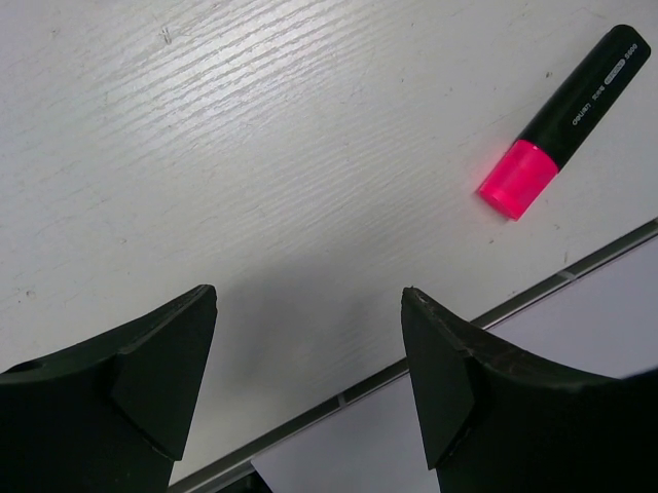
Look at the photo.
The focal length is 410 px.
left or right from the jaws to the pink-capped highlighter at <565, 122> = right
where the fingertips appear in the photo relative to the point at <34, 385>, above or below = above
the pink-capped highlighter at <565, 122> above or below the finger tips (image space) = above
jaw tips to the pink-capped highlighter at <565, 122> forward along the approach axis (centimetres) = 9.1
